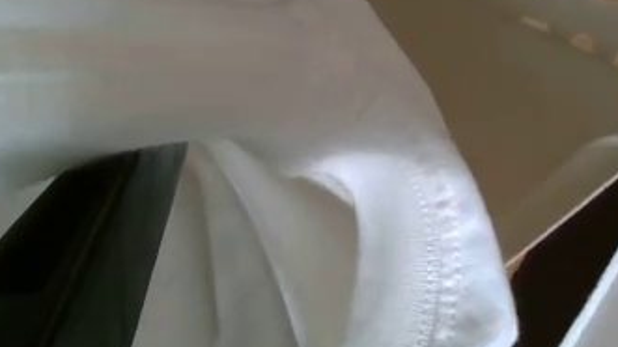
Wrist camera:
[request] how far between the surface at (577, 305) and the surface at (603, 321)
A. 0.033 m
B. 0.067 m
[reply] A
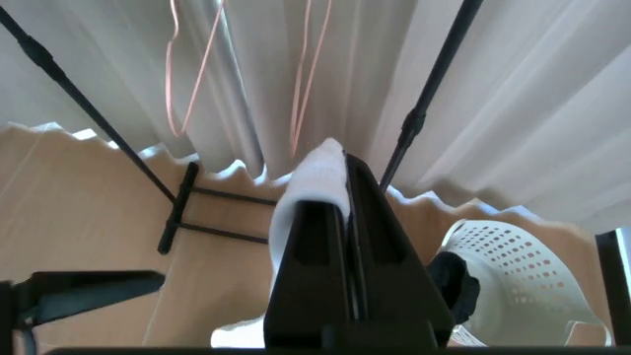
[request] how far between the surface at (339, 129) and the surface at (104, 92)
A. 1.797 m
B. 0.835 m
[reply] B
